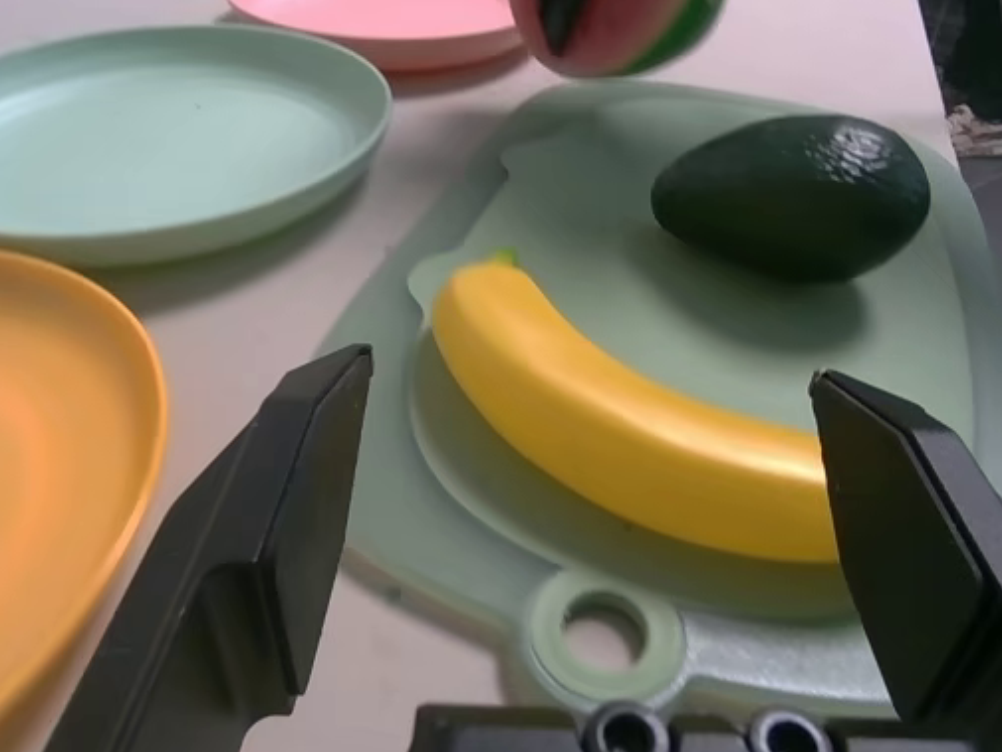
Tell me the x, y and z of the avocado as seen from the camera, in centimetres, with x right, y down, z forward.

[8.3, -4.7, 24.7]

